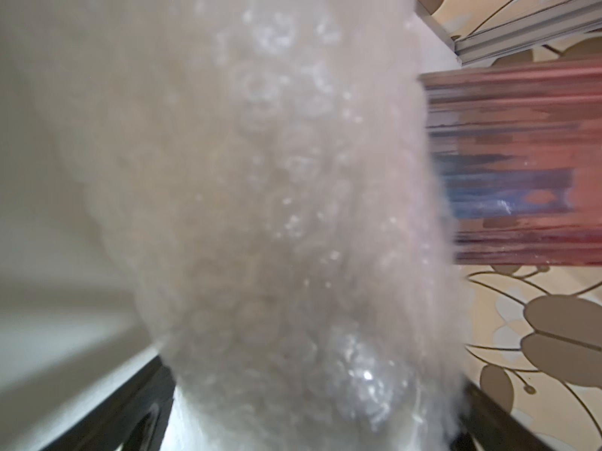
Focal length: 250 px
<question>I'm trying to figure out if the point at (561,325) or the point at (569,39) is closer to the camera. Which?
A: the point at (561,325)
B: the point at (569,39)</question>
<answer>B</answer>
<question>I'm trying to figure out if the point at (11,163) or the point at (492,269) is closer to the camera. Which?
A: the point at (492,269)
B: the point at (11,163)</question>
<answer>B</answer>
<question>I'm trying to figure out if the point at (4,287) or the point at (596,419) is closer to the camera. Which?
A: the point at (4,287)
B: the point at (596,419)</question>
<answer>A</answer>
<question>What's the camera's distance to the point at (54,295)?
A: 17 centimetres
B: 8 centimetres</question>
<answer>B</answer>
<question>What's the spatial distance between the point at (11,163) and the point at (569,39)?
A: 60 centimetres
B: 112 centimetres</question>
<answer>A</answer>
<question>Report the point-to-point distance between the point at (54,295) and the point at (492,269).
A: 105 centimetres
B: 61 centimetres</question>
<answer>B</answer>
